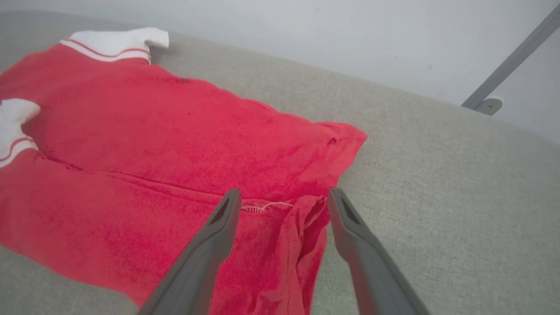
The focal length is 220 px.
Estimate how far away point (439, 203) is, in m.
0.202
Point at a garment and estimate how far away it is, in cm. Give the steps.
Location: (146, 141)
Edge pixels: (122, 291), (191, 79)
Span in pixels = √((191 - 122)² + (291 - 79)²) = 223 px
Physical span ≈ 21.6 cm
Distance from the camera = focal length × physical span / span in pixels = 220 × 21.6 / 223 = 21.3 cm
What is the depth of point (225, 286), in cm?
15.5
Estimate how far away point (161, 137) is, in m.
0.216
